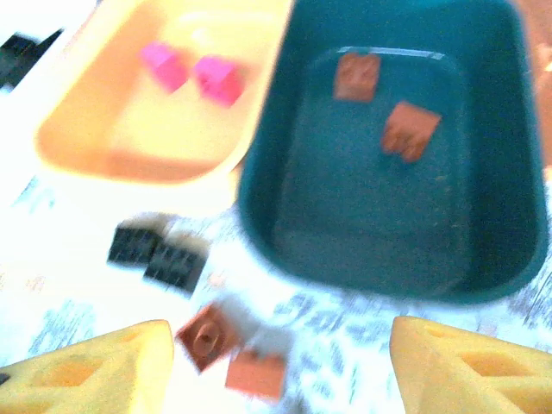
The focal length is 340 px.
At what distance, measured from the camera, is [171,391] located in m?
0.21

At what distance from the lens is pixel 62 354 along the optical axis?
71 mm

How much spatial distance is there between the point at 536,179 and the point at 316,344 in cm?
15.8

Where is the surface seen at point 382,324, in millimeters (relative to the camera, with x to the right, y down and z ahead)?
(68, 77, 218)

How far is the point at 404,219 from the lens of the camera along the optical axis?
0.24 m

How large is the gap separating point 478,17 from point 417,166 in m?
0.12

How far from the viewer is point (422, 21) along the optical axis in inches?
10.78

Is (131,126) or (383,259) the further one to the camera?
(131,126)

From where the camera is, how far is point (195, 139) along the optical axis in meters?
0.29

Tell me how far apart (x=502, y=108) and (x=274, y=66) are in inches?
6.09

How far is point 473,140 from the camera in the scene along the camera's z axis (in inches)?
10.00

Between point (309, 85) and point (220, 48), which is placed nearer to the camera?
point (309, 85)

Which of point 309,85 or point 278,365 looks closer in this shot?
point 278,365

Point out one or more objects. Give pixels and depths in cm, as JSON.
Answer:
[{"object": "teal tray", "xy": [260, 181], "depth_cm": 21.1}]

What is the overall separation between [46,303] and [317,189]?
8.70 inches

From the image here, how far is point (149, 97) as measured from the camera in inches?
12.31

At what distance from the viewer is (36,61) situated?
0.32 meters

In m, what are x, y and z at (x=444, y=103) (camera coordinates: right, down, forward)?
(0.138, -0.086, 0.278)
